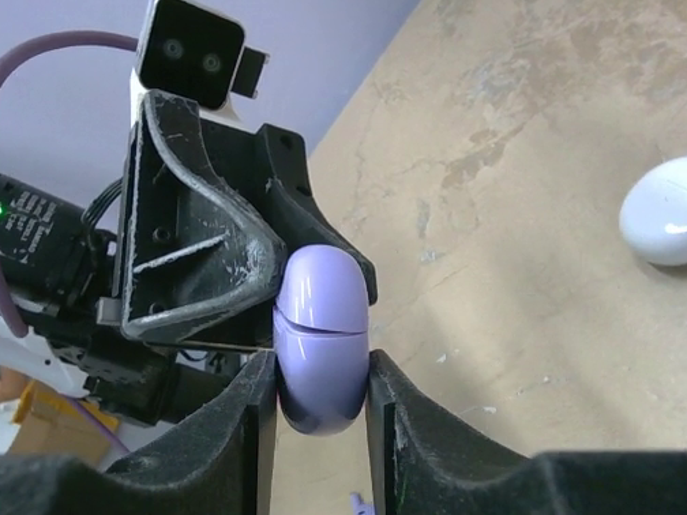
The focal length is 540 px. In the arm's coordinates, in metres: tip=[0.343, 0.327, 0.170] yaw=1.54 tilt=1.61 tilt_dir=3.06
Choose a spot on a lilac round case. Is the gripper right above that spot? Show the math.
Lilac round case: pixel (322, 304)
Spot straight below the gripper: (625, 493)
Offset right in the picture ≈ 0.022 m, after correcting for the viewing angle (in raw pixels, the point is left of the landing spot)
Offset up in the picture ≈ -0.005 m, after correcting for the viewing angle (in raw pixels, the point is above the landing spot)
Picture right, in the arm's axes = (cos(yaw), sin(yaw)) = (cos(1.54), sin(1.54)) = (0.031, 1.000)
Picture up, in the arm's axes = (-sin(yaw), cos(yaw)) = (-1.000, 0.031)
Move = offset right × picture right + offset up × picture up = 0.022 × (0.031, 1.000) + (-0.005) × (-1.000, 0.031) = (0.006, 0.022) m
Goal = tip + move = (0.343, 0.327) + (0.006, 0.022) = (0.349, 0.349) m
Length of the move = √(0.006² + 0.022²) = 0.023 m
Lined up (within 0.02 m)? 0.023 ≥ 0.02, so no
